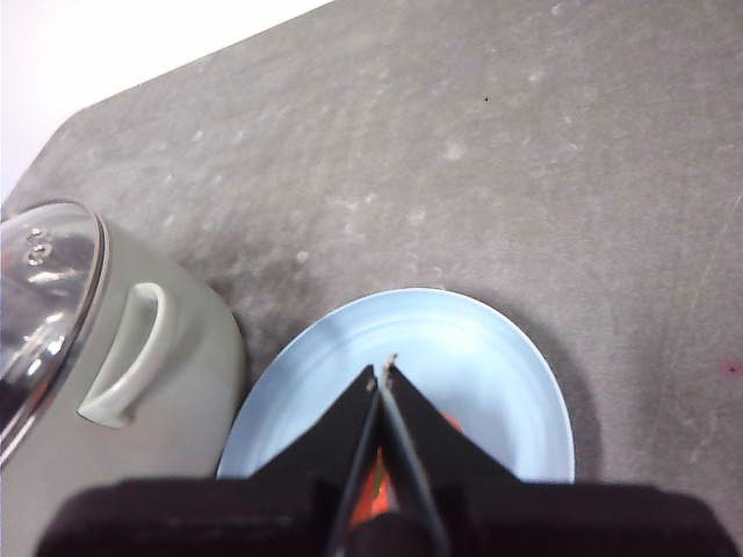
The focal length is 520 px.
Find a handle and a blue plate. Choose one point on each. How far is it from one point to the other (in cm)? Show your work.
Handle: pixel (112, 395), depth ~ 23.9 cm
Blue plate: pixel (466, 356), depth ~ 29.9 cm
Difference across the image ~ 17.1 cm
Depth difference = 29.9 - 23.9 = 6.0 cm
Straight-line distance = sqrt(difference across the image**2 + depth difference**2) = sqrt(17.1**2 + 6.0**2) = 18.1 cm
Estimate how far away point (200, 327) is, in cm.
31.8
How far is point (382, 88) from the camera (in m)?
0.503
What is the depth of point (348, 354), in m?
0.337
